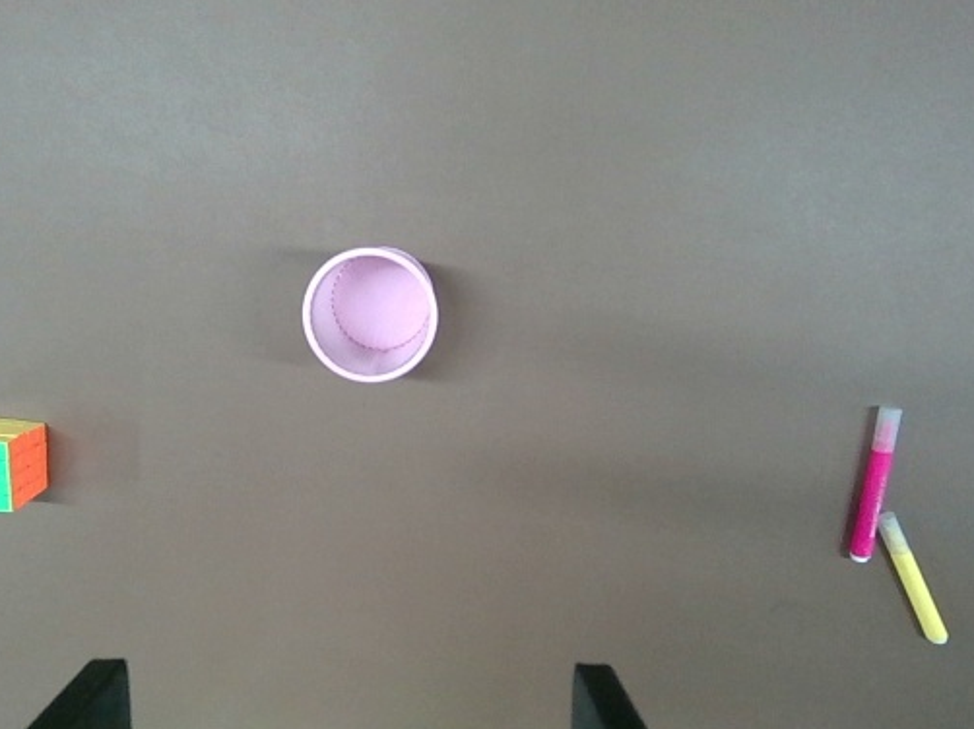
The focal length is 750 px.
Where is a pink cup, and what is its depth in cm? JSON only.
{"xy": [369, 303], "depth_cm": 59.1}
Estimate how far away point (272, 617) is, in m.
0.678
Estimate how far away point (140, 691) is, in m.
0.708
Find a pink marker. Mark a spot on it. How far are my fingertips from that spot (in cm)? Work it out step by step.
Where the fingertips would meet: at (352, 711), depth: about 16.4 cm
Pink marker: at (887, 417), depth: about 59.4 cm
Ahead = object depth - fingertip depth = 59.4 - 16.4 = 43.0 cm
Right of the fingertips: about 39.9 cm
Down from the fingertips: about -7.0 cm
Straight-line distance = sqrt(ahead^2 + right^2 + down^2) = sqrt(43.0^2 + 39.9^2 + (-7.0)^2) = 59.1 cm
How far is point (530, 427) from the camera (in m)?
0.616
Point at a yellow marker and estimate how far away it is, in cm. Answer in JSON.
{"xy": [891, 534], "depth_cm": 61.8}
